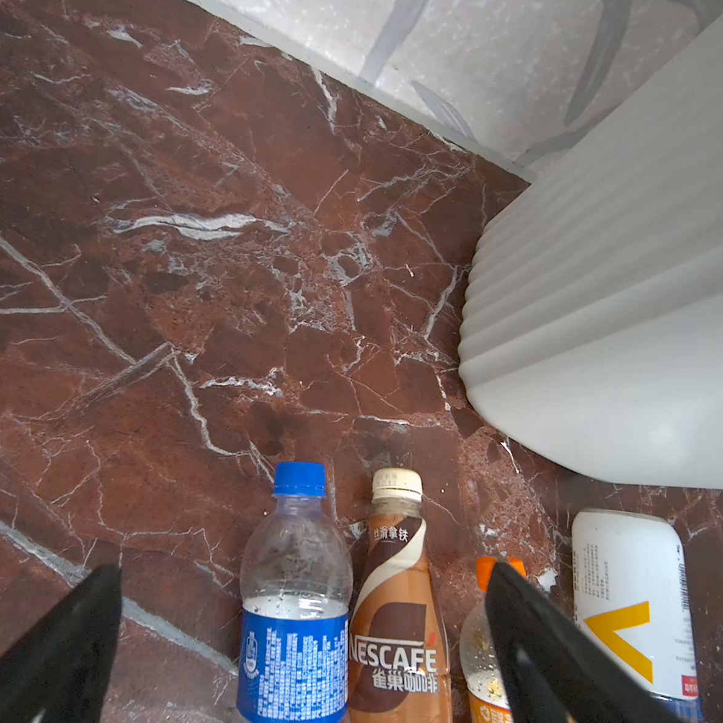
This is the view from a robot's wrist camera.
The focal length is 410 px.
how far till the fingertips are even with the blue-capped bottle approximately 79 millimeters
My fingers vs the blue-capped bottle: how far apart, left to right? left by 2 millimeters
